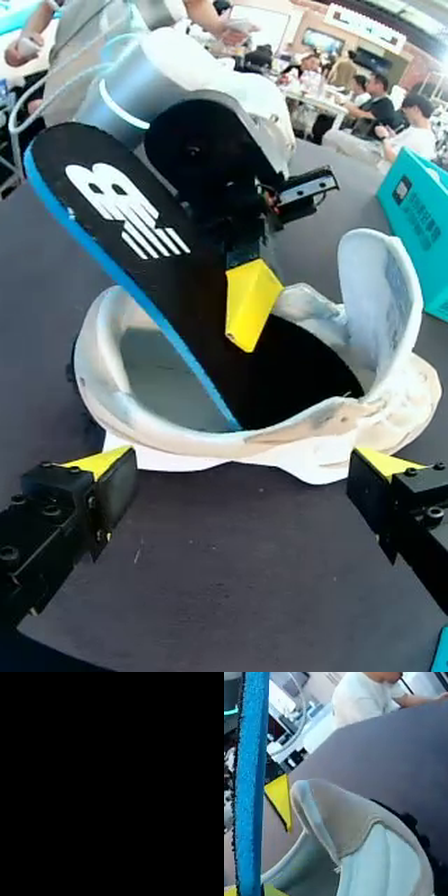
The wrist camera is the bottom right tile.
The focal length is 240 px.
The insole at pixel x=253, y=734 to the shoe at pixel x=386, y=892, how far, in cm? Digits only.
=> 8.9
Does point x=393, y=850 lie beyond 5 cm of the camera?
=> yes
camera to the shoe at pixel x=386, y=892 distance pls
(in cm) Digits only.
=> 10.2
As seen in the photo, which lies farther from the camera: point x=365, y=683 or the insole at pixel x=253, y=734?
=> point x=365, y=683
Point x=247, y=885 is how far from the camera, in cm? Digits only.
=> 8.1
Work out how much farther point x=312, y=756 lies from the camera than point x=242, y=721 does. (in cm) Digits only.
=> 81.0
